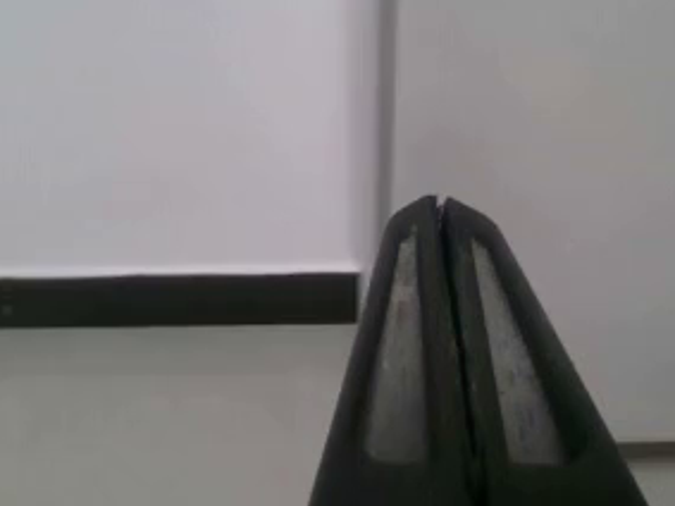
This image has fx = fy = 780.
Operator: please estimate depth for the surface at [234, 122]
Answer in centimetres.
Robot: Approximately 60.3 cm.
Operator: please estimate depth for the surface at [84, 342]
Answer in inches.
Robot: Roughly 27.9 in from the viewpoint.
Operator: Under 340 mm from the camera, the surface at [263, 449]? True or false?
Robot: False
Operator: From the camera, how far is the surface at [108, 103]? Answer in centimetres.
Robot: 59.3 cm from the camera.
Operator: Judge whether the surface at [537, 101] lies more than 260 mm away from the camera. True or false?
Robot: True
